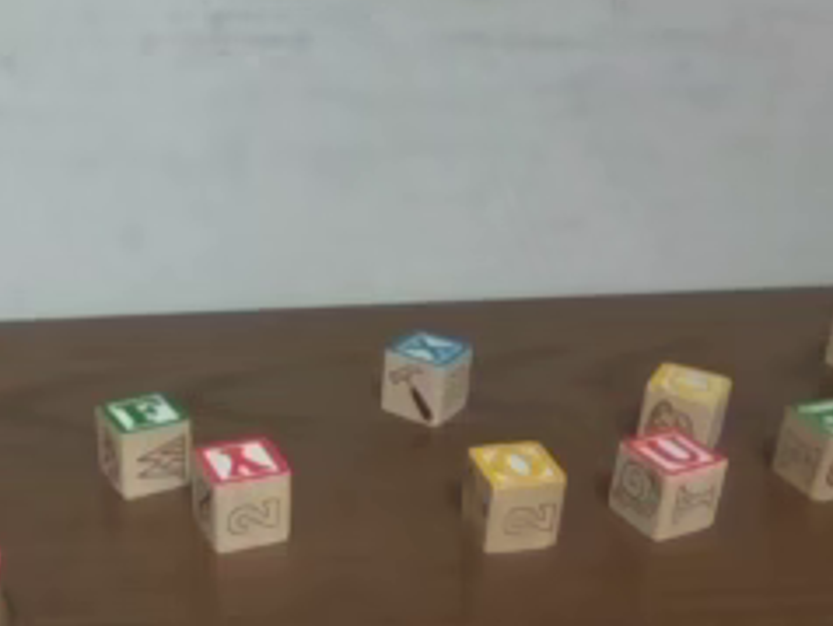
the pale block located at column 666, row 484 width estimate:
40 mm
